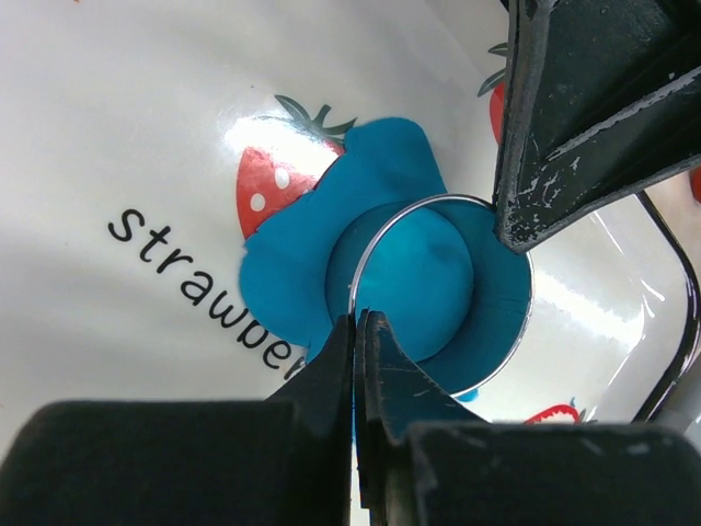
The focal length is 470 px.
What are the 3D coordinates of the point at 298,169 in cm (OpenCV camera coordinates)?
(-1.9, -3.4, 17.3)

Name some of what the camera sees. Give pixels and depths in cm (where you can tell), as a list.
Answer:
- clean round blue disc (414, 279): 18.7 cm
- ring (506, 349)

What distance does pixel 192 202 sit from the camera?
0.529ft

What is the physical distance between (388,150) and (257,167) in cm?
5.1

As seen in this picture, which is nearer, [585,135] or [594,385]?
[585,135]

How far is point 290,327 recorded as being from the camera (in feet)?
0.57

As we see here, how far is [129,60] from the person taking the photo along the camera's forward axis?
152 millimetres

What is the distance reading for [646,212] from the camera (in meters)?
0.22

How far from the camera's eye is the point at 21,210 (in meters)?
0.14

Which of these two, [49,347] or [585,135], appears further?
[49,347]

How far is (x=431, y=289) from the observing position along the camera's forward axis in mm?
190

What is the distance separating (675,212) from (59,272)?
28.1 cm

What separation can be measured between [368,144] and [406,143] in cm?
1.6

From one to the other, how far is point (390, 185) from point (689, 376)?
0.616 ft

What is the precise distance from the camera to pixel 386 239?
7.16 inches

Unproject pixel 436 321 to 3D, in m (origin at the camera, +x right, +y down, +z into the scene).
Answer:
(0.035, 0.024, 0.190)

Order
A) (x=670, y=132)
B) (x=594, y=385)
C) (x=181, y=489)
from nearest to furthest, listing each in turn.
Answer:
(x=181, y=489) → (x=670, y=132) → (x=594, y=385)

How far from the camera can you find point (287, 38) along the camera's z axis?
0.551ft
